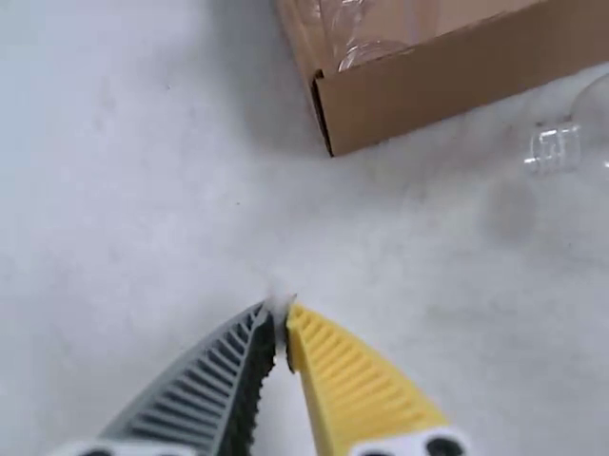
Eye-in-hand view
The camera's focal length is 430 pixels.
Q: Which is farther from the spot the photo was taken from, the spot at <26, 106> or the spot at <122, 213>?
Options: the spot at <26, 106> | the spot at <122, 213>
A: the spot at <26, 106>
Q: which is nearer, the spot at <202, 289> or the spot at <537, 422>
Options: the spot at <202, 289> | the spot at <537, 422>
A: the spot at <537, 422>
Q: Tell me how far into the scene the spot at <50, 333> sits, measured from the camera.
Options: 17.7 centimetres | 10.3 centimetres | 6.0 centimetres | 3.5 centimetres
A: 17.7 centimetres
Q: Looking at this photo, what's the depth of the spot at <146, 434>?
Options: 12.5 centimetres | 29.5 centimetres | 19.2 centimetres | 8.1 centimetres
A: 8.1 centimetres
Q: What depth would a depth sensor at the camera report for the spot at <560, 211>?
Options: 28.9 centimetres | 16.0 centimetres | 8.9 centimetres | 4.9 centimetres
A: 16.0 centimetres
